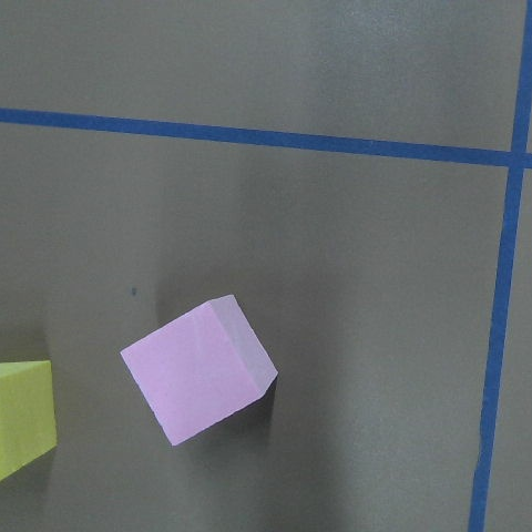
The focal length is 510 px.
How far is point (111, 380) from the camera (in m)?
0.358
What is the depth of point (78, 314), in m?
0.359
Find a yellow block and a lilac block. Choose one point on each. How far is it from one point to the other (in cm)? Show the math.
Yellow block: at (2, 420), depth ≈ 30.6 cm
Lilac block: at (197, 369), depth ≈ 29.1 cm
Difference across the image ≈ 12.6 cm
Depth difference = 30.6 - 29.1 = 1.5 cm
Distance = sqrt(difference across the image^2 + depth difference^2) = sqrt(12.6^2 + 1.5^2) = 12.7 cm
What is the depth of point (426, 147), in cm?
34.1
